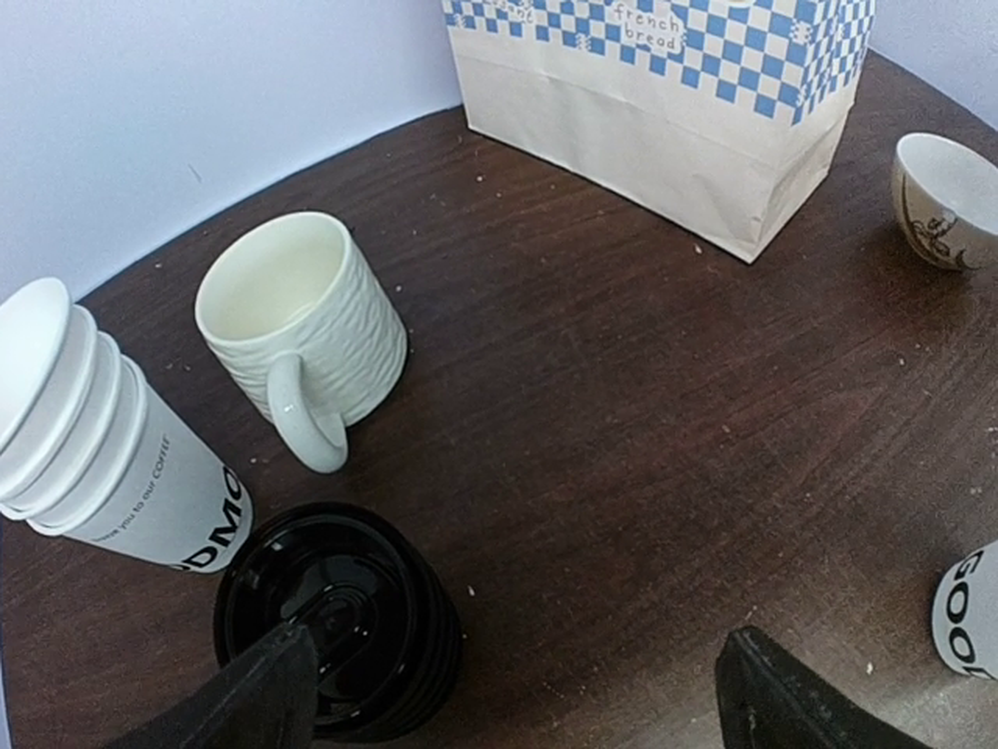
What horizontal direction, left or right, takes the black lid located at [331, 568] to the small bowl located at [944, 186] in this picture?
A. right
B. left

A

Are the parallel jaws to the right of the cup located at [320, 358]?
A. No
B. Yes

B

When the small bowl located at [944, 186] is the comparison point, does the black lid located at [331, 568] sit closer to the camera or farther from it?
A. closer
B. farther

A

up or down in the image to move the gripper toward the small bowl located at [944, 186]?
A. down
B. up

B

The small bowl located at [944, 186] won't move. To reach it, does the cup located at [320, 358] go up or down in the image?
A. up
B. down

A

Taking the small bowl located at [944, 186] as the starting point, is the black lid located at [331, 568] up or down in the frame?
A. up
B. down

B

